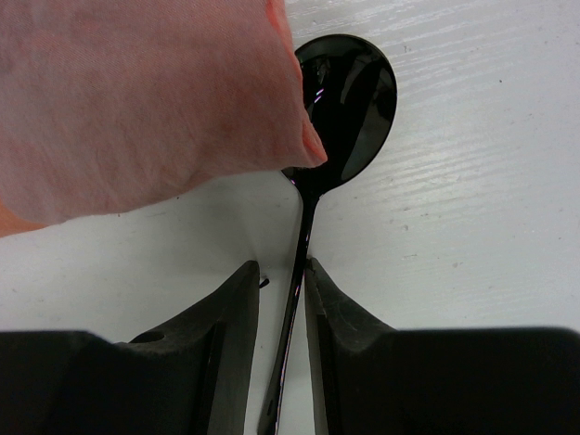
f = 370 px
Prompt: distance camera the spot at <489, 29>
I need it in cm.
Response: About 11.3cm

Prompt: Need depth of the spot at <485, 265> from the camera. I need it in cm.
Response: About 15.6cm

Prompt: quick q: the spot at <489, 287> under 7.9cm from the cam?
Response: No

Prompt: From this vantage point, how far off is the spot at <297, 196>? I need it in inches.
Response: About 5.4in

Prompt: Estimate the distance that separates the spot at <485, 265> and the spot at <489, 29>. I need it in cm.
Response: About 9.4cm

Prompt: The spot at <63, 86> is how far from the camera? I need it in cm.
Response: About 9.9cm

